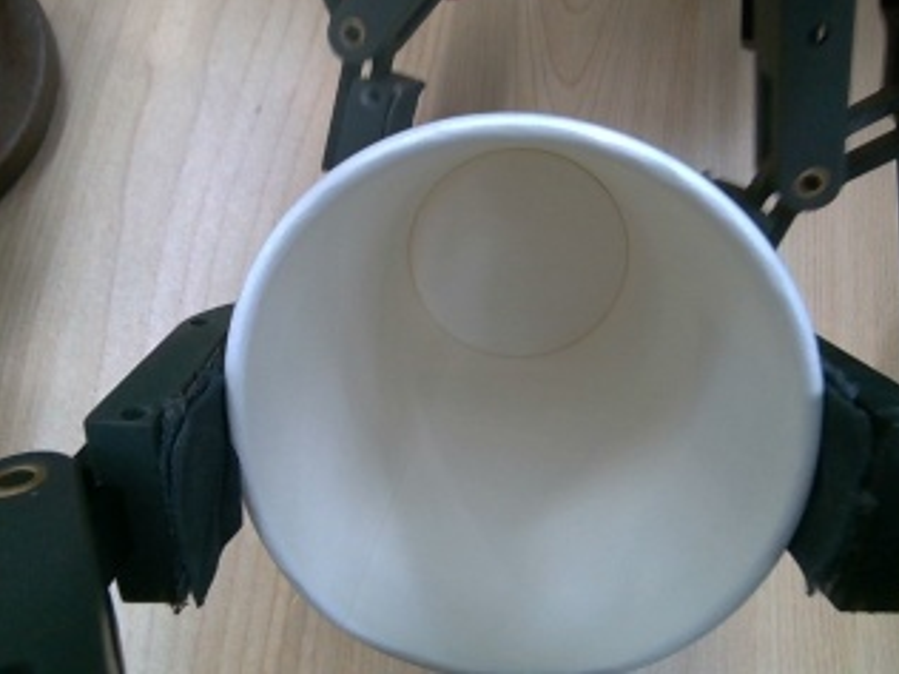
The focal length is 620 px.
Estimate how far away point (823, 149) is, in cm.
9.9
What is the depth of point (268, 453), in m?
0.08
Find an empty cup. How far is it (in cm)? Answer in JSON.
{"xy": [519, 419], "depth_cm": 11.9}
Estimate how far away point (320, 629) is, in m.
0.16
